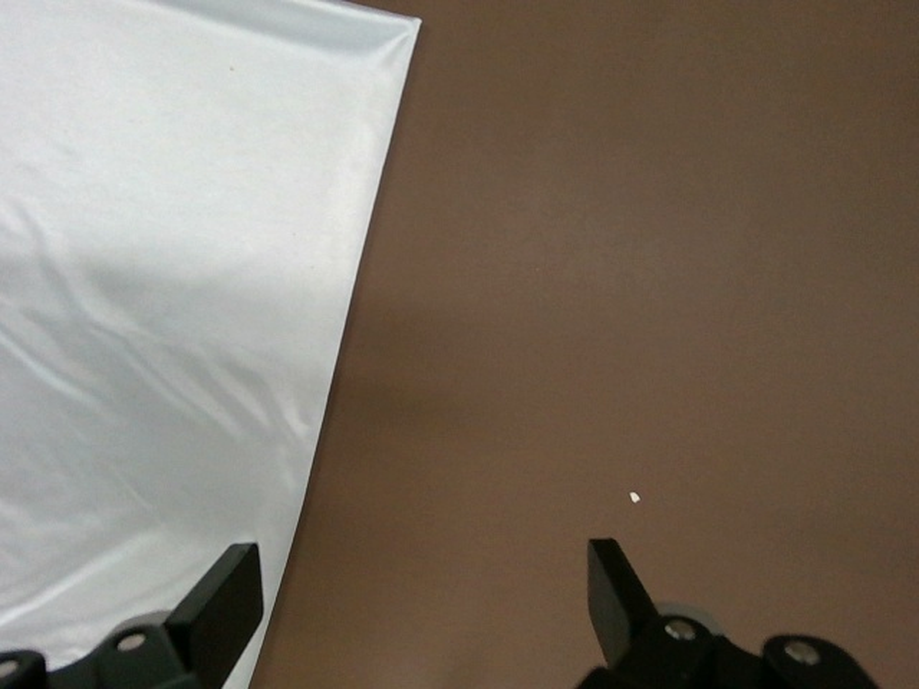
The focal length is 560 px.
Does the small white crumb at (635, 498) lie left or right of the jaws?
right
What advance is still needed to bring the fingertips level with the small white crumb at (635, 498)? I need it in inches. Spell it out.
fourteen inches
